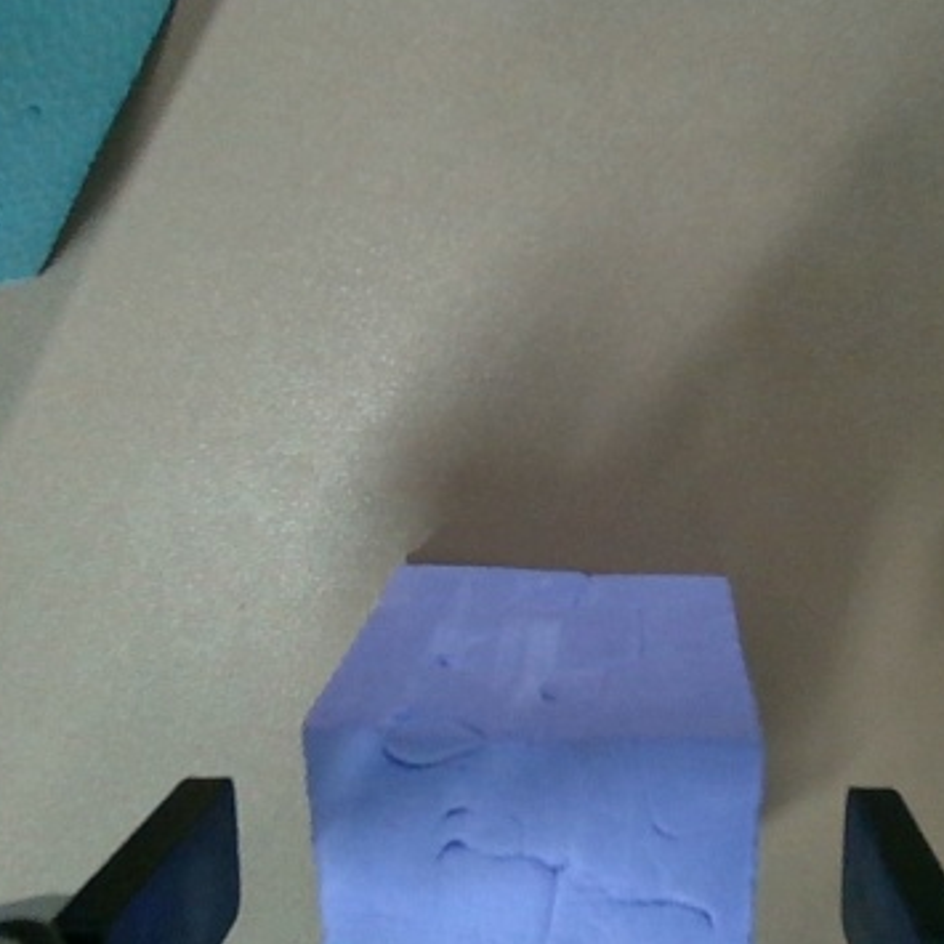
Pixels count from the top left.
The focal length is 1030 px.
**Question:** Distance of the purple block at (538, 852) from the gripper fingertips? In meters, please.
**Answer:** The distance separating the purple block at (538, 852) from the fingertips is 0.023 metres.

